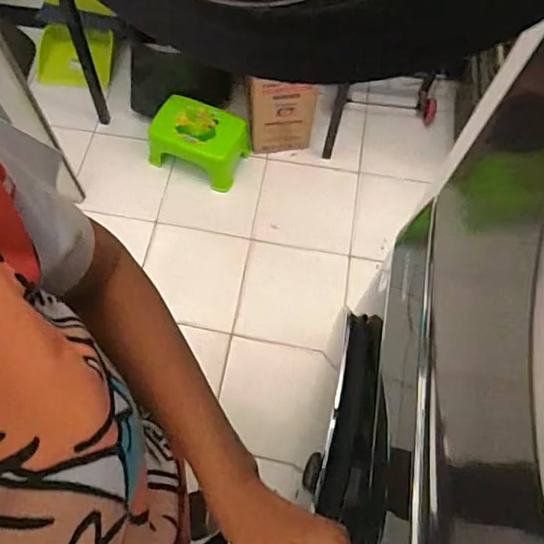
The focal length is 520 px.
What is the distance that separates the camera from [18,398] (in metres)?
0.23

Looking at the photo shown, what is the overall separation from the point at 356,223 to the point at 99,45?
3.622 ft

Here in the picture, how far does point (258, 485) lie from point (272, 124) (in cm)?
131.7

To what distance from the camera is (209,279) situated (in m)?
1.57

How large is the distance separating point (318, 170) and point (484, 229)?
520 millimetres

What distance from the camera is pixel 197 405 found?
41.2 centimetres

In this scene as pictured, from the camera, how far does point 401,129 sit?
1.74m

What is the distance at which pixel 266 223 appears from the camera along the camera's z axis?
159.5cm

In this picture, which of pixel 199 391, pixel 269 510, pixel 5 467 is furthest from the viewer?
pixel 199 391

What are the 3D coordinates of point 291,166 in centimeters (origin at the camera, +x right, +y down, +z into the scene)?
(6.3, -35.0, 168.3)

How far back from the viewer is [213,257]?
159.4cm

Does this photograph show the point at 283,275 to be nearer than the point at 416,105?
Yes

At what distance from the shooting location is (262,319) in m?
1.51

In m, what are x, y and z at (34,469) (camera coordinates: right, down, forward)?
(-0.108, 0.089, 0.229)

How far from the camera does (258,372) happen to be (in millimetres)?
1421

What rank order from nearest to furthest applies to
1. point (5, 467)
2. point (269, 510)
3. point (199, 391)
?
point (5, 467) < point (269, 510) < point (199, 391)

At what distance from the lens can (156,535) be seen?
1.233 feet

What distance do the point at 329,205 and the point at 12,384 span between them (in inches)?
57.56

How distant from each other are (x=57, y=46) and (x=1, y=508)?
1.99 m

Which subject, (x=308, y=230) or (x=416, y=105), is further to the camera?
(x=416, y=105)

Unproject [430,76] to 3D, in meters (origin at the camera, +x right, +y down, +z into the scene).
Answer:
(0.522, -0.650, 1.725)

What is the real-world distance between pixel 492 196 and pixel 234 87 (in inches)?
31.44

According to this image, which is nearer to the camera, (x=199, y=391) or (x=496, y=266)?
(x=199, y=391)
